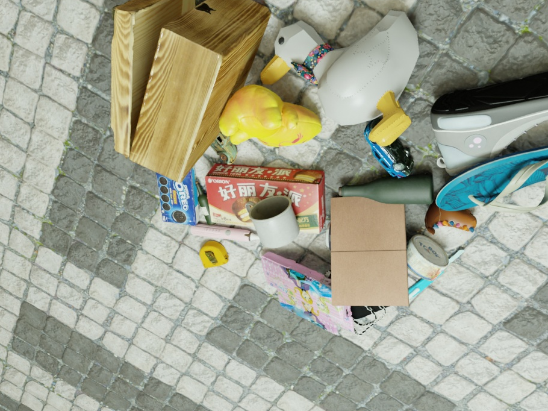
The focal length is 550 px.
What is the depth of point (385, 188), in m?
1.008
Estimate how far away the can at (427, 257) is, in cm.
106.4
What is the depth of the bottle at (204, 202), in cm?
119.3
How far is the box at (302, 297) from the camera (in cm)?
117.1
